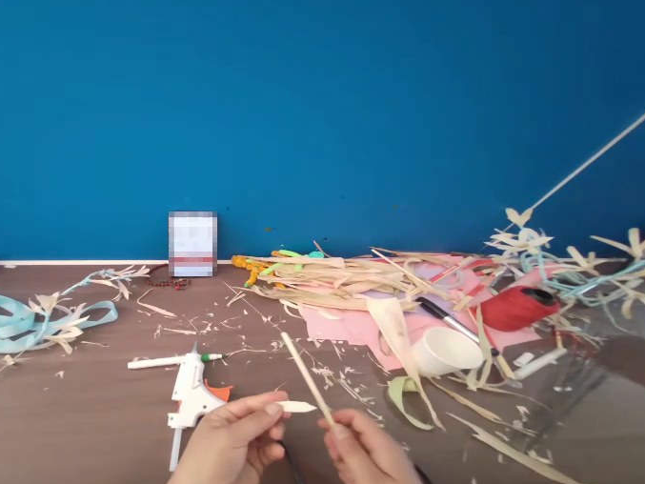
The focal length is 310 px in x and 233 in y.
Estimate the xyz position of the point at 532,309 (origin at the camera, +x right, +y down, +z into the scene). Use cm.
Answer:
(29.2, 13.4, 55.3)

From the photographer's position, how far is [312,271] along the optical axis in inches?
21.94

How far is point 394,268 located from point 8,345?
0.61 meters

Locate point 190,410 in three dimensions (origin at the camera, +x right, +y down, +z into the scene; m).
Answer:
(-0.140, 0.247, 0.302)

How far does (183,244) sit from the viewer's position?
17.19 inches

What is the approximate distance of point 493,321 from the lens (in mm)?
590

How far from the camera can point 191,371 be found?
33.3cm

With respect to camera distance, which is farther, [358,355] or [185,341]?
[358,355]

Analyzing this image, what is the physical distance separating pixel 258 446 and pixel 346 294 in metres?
0.32

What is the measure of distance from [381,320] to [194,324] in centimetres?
28.5

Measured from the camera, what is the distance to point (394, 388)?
42.2cm

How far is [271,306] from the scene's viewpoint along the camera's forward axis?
49.2 cm

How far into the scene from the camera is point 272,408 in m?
0.26

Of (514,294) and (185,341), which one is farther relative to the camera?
(514,294)

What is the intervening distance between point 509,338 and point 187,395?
0.51 metres

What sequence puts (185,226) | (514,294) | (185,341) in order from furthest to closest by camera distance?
(514,294), (185,226), (185,341)

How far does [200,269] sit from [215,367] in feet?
0.69

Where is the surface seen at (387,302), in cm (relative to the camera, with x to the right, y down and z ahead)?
(9.6, 12.8, 53.0)

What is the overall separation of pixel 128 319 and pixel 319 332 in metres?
0.29

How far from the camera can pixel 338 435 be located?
0.898 ft

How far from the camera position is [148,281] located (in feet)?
1.50

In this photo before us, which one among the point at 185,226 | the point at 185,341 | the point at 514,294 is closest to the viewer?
the point at 185,341
